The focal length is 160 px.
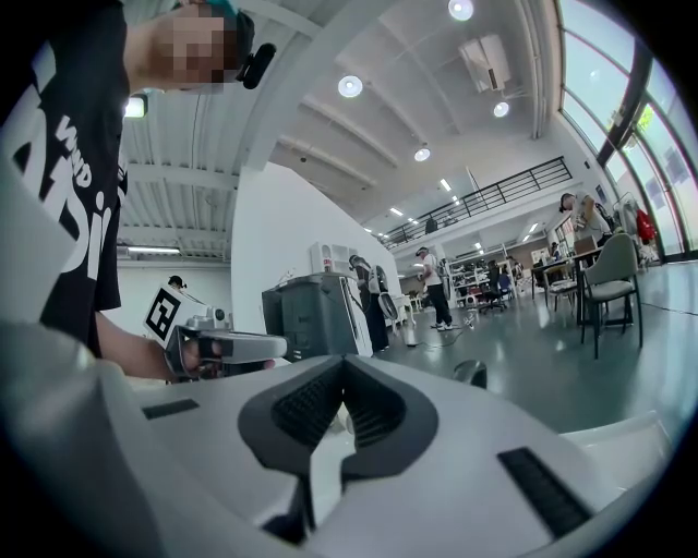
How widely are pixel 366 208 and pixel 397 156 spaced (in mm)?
2634

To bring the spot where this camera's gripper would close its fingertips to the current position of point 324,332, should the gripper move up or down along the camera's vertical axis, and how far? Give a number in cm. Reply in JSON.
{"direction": "down", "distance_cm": 35.8}

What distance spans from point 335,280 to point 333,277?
33mm

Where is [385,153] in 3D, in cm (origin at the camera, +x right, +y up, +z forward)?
(129.3, 448.4, 512.9)

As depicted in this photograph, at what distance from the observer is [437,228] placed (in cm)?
568.5

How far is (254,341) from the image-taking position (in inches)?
6.24

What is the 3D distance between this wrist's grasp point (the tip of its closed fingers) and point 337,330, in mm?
1161

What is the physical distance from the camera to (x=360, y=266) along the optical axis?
2.63 meters

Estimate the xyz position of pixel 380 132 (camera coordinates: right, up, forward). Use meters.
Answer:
(0.987, 4.729, 4.366)

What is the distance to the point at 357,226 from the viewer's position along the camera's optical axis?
12.630 feet

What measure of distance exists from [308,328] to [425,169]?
6.97 metres

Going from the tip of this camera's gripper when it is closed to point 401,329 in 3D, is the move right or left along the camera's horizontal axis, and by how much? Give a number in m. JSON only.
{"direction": "right", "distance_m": 1.108}

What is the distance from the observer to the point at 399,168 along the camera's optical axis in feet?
19.47

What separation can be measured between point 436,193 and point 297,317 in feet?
25.85

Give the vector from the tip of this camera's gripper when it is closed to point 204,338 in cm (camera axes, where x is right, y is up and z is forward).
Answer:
(-15.5, -1.7, 3.5)

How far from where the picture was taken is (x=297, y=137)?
4227 mm

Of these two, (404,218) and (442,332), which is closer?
(442,332)

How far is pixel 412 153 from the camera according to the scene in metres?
5.16

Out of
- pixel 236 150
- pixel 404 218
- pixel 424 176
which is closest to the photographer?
pixel 236 150

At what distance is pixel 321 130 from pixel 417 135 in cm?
313.4

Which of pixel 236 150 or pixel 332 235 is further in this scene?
pixel 332 235

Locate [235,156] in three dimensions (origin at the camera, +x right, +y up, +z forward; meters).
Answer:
(-1.327, 1.381, 1.420)

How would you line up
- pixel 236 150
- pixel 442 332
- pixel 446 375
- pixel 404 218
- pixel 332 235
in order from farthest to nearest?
1. pixel 404 218
2. pixel 332 235
3. pixel 442 332
4. pixel 236 150
5. pixel 446 375

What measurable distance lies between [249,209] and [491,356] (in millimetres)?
2694

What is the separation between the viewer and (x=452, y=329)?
2.48 m

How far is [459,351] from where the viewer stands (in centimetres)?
155.2
